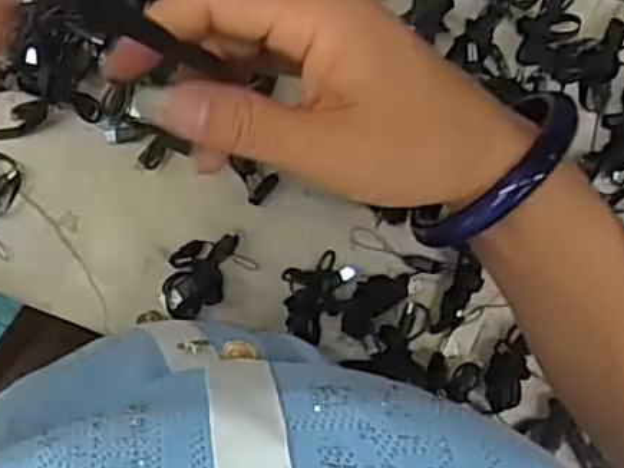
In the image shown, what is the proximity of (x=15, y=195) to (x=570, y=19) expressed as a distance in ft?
1.226

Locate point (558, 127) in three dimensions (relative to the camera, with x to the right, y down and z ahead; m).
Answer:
(0.082, -0.036, 0.286)

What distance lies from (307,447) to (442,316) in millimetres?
295

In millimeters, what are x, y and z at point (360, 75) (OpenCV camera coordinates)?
(14, -48, 253)

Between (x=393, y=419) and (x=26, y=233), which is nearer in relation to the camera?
(x=393, y=419)

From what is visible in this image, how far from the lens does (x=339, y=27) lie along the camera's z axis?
0.819ft

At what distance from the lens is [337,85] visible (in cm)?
25.7

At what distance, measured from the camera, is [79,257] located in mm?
503

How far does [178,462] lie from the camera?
26.3 centimetres

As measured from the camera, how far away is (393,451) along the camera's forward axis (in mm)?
266

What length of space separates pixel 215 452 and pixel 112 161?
28.5cm

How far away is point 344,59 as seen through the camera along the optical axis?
9.92 inches

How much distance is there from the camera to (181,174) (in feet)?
1.683

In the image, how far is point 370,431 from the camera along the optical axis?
272 mm

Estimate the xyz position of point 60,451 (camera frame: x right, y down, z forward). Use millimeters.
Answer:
(-84, 73, 260)

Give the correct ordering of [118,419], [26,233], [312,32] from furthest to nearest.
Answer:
[26,233]
[118,419]
[312,32]

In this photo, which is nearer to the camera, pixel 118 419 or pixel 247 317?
pixel 118 419

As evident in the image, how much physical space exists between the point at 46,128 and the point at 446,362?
0.303m

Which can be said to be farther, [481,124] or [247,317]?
[247,317]

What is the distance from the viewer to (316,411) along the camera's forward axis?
27.9cm

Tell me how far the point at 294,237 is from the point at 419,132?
26.9 cm

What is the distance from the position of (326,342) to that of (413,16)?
0.716 feet

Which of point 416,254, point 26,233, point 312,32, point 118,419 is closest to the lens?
point 312,32
